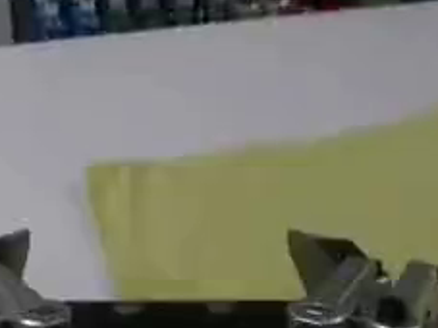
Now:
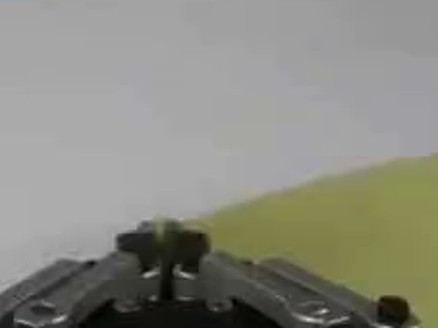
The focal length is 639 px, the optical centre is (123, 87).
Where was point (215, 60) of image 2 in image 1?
[189, 84]
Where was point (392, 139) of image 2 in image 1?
[294, 129]
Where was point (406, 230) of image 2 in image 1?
[280, 177]
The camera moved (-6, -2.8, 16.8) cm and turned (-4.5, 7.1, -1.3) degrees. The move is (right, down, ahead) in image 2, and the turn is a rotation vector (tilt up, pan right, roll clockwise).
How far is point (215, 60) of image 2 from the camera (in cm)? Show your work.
In image 1: (189, 84)
Lens distortion: small
Corrected for the turn = (189, 84) rotated by (4.5, -7.1, 1.3) degrees = (110, 34)
Disparity in x = 110 - 215 = -105 px
Pixels from centre = 110 - 123 = -13 px
Depth = (focal length · move right - pixels from centre · move ahead) / disparity = (639 · (-6) - (-13) · 16.8) / (-105) = (-3834 - (-218.4)) / (-105) = -3615.6 / (-105) = 34.4 cm
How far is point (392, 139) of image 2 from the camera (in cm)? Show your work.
In image 1: (294, 129)
Lens distortion: small
Corrected for the turn = (294, 129) rotated by (4.5, -7.1, 1.3) degrees = (211, 81)
Disparity in x = 211 - 392 = -181 px
Pixels from centre = 211 - 123 = 88 px
Depth = (focal length · move right - pixels from centre · move ahead) / disparity = (639 · (-6) - 88 · 16.8) / (-181) = (-3834 - 1478.4) / (-181) = -5312.4 / (-181) = 29.4 cm
